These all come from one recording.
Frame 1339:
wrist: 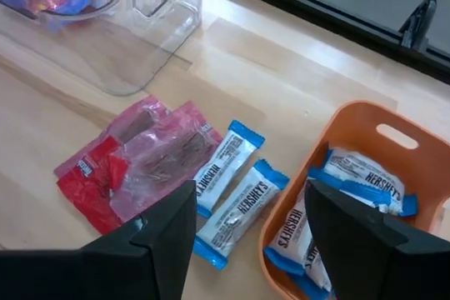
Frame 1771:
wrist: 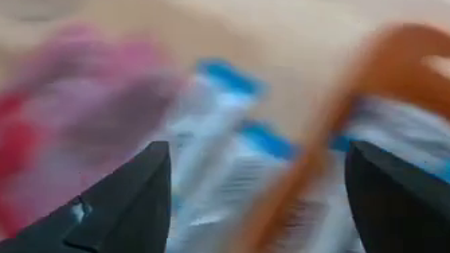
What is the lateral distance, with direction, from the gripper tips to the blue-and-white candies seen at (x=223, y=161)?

The off-center distance of the blue-and-white candies seen at (x=223, y=161) from the gripper centerline is 1.4 cm left.

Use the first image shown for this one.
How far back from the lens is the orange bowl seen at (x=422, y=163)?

The range from the camera to the orange bowl seen at (x=422, y=163) is 21.3 cm.

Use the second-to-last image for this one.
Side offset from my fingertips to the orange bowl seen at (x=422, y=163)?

The arm's lateral step to align the jaws with the orange bowl seen at (x=422, y=163) is 13.9 cm right.

